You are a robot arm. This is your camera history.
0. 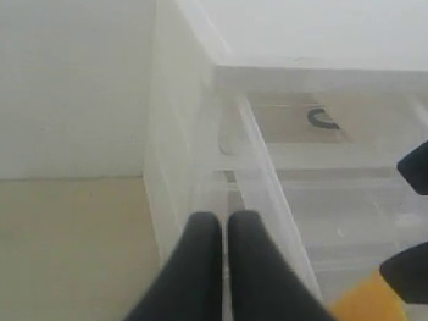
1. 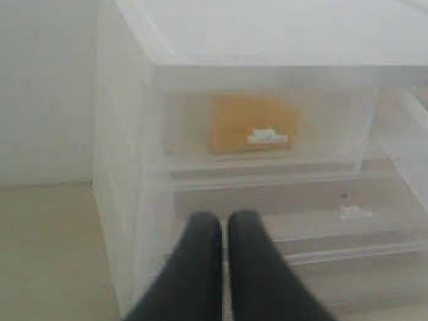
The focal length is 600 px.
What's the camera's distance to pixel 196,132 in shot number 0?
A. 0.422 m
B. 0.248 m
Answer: A.
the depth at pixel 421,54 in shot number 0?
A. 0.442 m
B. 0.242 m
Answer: A.
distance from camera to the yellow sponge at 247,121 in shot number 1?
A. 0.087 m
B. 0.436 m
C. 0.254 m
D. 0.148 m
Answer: B.
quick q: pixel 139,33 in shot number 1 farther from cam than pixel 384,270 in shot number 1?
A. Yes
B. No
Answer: B.
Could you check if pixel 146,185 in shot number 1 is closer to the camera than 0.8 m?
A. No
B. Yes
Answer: B.
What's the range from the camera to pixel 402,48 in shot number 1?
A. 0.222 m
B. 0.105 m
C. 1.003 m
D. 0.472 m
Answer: D.
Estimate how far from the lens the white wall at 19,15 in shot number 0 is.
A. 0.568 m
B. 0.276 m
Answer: A.
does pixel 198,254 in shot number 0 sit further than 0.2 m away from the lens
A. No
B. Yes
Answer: A.
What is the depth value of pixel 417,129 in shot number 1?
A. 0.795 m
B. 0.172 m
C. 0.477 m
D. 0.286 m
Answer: C.
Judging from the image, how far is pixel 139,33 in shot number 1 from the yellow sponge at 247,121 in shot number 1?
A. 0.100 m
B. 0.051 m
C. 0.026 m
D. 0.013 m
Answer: A.
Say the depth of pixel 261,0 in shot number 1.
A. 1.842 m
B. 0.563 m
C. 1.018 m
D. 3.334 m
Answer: B.
